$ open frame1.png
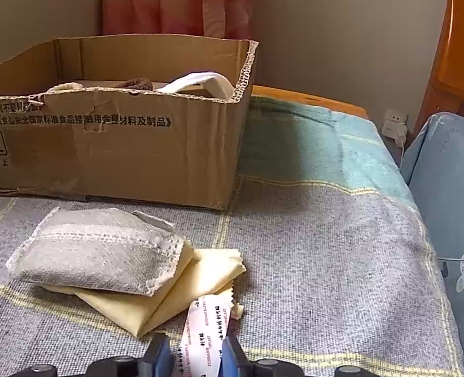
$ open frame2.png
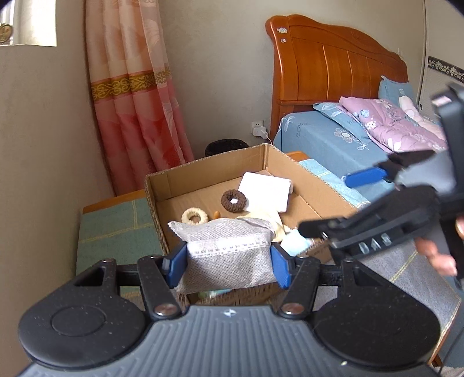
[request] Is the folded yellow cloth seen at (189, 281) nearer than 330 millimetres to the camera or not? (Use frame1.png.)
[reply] Yes.
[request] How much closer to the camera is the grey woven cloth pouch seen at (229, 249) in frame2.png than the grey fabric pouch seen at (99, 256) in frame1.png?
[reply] 30 millimetres.
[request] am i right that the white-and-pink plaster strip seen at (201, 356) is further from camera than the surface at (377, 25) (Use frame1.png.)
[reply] No.
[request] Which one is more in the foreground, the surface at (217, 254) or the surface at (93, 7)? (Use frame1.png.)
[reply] The surface at (217, 254).
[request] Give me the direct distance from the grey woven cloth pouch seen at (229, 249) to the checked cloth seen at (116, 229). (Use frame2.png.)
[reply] About 291 millimetres.
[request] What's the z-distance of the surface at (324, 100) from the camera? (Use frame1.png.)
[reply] About 488 millimetres.
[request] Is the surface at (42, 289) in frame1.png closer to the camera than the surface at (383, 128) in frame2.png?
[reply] Yes.
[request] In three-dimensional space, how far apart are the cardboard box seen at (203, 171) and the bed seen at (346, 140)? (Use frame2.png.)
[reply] About 834 millimetres.
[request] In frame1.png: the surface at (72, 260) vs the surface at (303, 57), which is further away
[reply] The surface at (303, 57).
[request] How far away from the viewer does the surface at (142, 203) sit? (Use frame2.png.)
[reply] About 403 millimetres.
